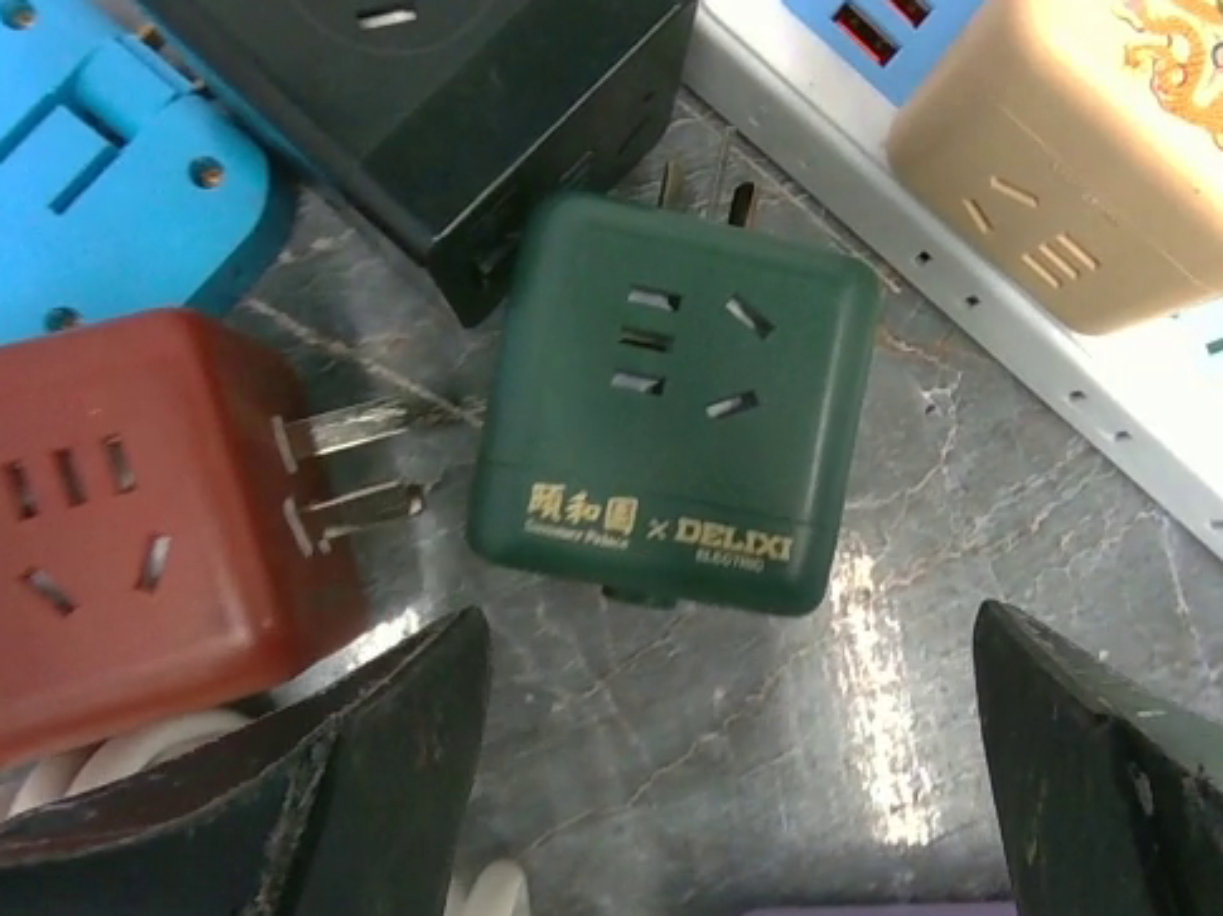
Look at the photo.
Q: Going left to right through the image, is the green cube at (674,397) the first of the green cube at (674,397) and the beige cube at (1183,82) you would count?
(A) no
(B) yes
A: B
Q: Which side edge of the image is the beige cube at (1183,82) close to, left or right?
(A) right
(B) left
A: A
